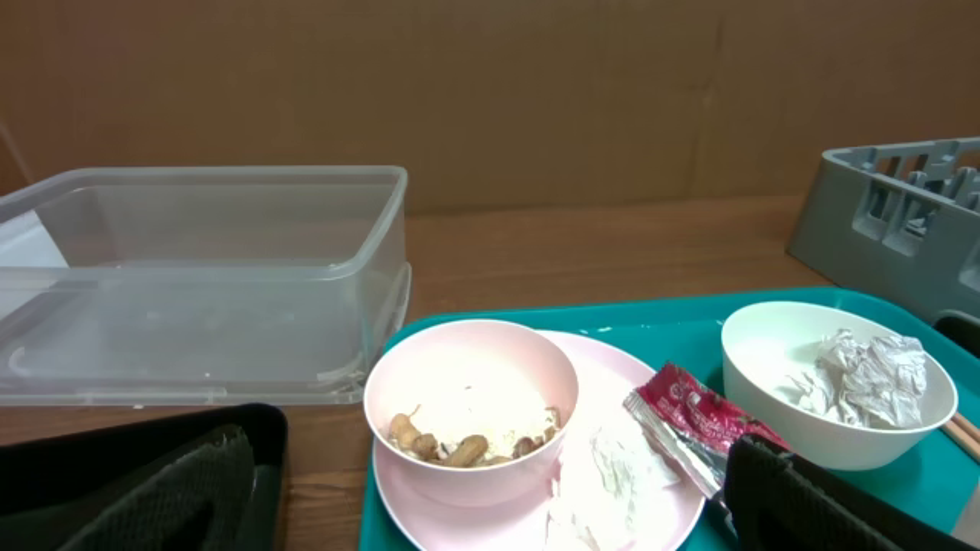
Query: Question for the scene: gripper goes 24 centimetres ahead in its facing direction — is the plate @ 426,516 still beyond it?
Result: No
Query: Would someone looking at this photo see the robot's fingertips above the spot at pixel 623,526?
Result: Yes
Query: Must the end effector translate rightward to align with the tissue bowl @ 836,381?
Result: Yes
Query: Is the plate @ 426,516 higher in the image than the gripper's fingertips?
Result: No
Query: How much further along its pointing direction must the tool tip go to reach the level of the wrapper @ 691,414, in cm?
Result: Roughly 12.8 centimetres
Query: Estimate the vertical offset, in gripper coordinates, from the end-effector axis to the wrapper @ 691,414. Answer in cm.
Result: 10.4 centimetres down
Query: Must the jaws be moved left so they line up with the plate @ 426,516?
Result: Yes
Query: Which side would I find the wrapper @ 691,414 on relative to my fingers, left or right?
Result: Right
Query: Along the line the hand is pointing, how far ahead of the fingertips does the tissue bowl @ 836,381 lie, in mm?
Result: Roughly 176 millimetres
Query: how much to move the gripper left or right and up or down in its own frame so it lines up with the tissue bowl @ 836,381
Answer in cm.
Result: 21.6 centimetres to the right, 12.1 centimetres down
